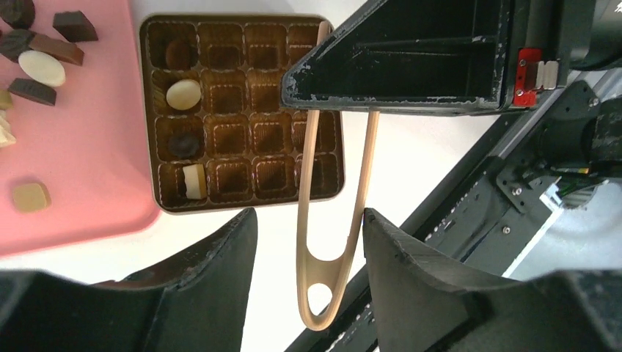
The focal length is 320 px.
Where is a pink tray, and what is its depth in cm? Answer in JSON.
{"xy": [78, 152], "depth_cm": 31.7}
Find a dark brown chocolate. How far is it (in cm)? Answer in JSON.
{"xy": [72, 25], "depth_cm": 28.8}
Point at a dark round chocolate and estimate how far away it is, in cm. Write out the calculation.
Pixel: (184, 144)
Opposite edges: (168, 145), (199, 145)
Size in the image = 199 - 168 = 31 px
True size ≈ 3.0 cm
Distance from the camera = focal length · true size / size in the image = 320 · 3.0 / 31 = 31.0 cm
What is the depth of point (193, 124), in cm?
31.3
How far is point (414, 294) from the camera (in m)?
0.074
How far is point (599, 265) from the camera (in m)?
0.455
